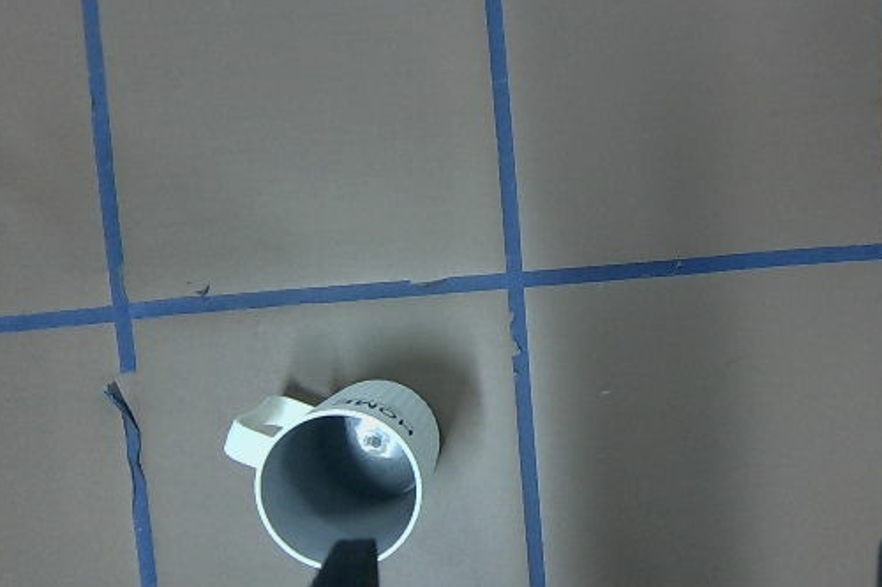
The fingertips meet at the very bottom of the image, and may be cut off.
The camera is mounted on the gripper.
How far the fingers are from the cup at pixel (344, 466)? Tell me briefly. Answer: About 37.6 centimetres straight-line.
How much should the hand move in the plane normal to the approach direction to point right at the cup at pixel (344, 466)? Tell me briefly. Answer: Move 14.6 centimetres left and 10.3 centimetres down.
